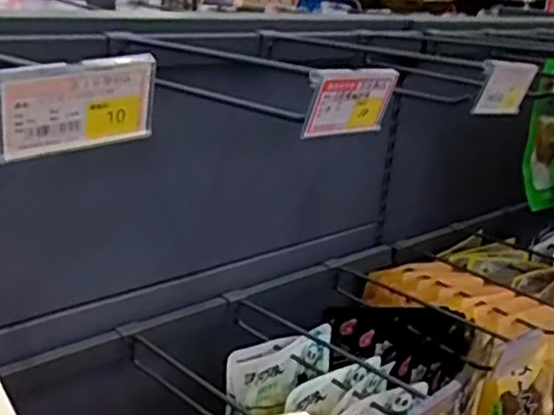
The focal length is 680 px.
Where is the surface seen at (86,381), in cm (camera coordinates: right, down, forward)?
(-21.6, 19.7, 77.0)

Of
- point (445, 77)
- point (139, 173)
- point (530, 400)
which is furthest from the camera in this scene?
point (530, 400)

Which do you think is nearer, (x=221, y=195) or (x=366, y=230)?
(x=221, y=195)

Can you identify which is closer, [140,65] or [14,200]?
[140,65]

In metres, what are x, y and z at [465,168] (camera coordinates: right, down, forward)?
(0.279, -0.058, 1.024)

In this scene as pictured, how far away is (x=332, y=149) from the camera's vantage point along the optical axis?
78.3 cm

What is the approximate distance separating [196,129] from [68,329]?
262 mm

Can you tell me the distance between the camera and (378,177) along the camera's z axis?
96.8 centimetres

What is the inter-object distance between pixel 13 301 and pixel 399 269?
0.554 meters

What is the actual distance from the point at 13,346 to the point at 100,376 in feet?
0.363

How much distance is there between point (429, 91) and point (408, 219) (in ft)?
1.617

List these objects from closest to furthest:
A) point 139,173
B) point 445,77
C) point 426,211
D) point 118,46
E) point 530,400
point 118,46, point 139,173, point 445,77, point 530,400, point 426,211

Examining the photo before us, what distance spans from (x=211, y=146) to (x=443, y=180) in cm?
52.6

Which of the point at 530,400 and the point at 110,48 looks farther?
the point at 530,400

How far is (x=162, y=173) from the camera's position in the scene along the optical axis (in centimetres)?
69.6

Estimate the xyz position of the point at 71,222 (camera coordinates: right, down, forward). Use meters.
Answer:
(-0.207, 0.015, 0.685)

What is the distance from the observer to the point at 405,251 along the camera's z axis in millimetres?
1012

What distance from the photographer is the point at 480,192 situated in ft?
3.590

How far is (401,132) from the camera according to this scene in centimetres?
96.1

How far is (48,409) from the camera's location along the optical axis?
0.769m

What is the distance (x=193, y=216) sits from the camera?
2.460 ft

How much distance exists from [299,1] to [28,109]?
241.7 centimetres

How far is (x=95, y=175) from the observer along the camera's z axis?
2.210 feet
